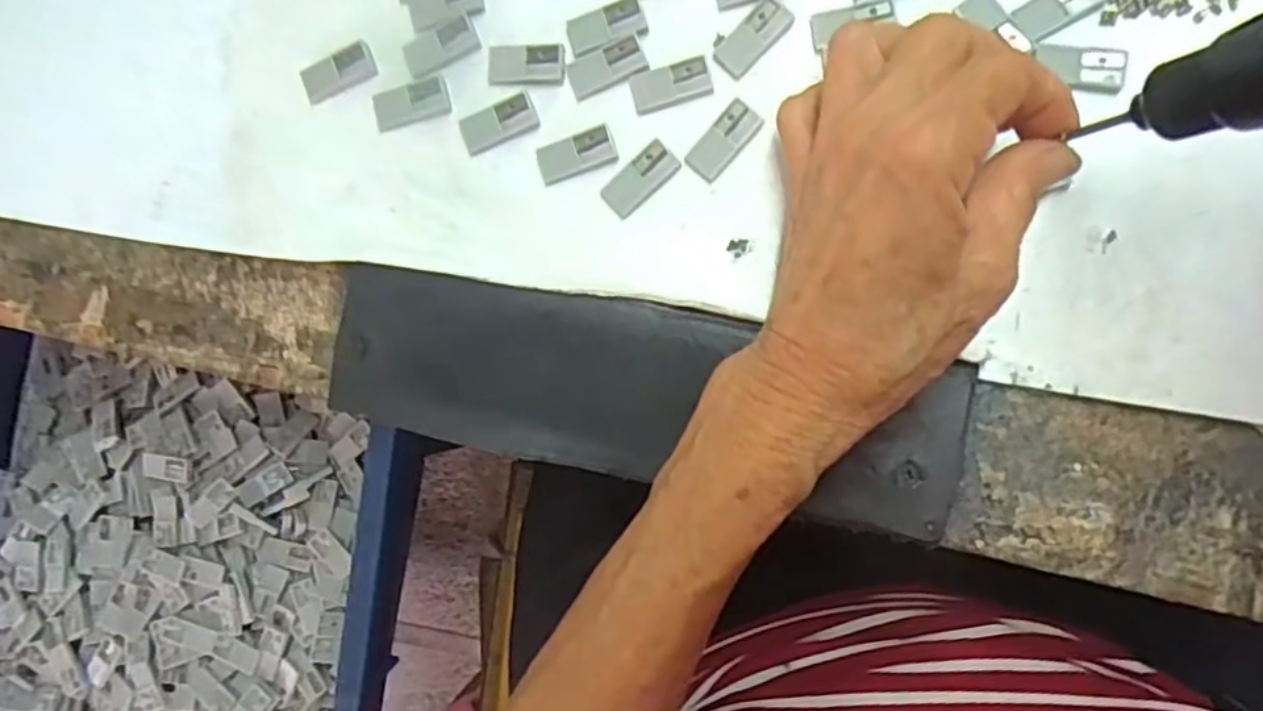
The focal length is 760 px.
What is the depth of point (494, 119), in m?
0.272
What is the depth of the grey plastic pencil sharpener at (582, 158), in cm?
26.8
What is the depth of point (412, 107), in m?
0.276
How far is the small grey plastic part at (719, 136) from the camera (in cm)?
26.1
